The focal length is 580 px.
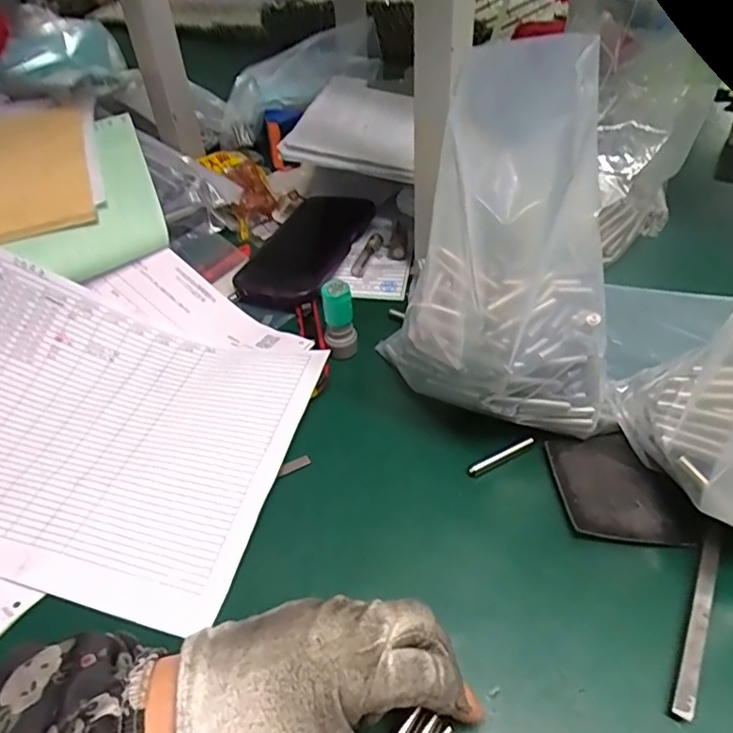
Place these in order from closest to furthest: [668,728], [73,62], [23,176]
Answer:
[668,728] → [23,176] → [73,62]

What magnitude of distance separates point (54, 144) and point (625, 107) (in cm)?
54.1

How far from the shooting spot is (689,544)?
32.2cm

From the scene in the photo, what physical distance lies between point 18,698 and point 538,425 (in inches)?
11.84

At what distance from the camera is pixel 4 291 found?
421mm

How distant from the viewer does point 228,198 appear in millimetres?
568

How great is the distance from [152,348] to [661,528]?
14.70 inches

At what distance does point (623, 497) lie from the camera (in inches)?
13.56

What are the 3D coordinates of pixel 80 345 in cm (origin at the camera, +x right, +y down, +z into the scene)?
(-21.8, -1.6, 44.0)

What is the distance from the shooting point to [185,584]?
0.320m

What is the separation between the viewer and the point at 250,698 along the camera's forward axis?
0.738ft

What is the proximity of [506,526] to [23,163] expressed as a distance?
0.565 m

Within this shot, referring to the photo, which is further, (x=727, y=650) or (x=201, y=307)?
(x=201, y=307)

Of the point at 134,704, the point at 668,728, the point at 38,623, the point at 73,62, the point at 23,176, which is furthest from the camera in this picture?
the point at 73,62

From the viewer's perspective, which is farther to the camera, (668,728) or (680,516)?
(680,516)

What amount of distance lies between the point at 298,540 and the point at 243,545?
3.2 centimetres

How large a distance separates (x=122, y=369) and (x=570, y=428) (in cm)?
32.4

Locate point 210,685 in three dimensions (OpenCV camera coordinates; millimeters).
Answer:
(-62, 128, 232)

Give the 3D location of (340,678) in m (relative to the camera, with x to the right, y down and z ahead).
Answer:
(-0.010, 0.122, 0.226)

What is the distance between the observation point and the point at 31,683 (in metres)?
0.240

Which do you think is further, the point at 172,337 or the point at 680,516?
the point at 172,337

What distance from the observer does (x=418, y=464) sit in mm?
374

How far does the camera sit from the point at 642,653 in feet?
0.936
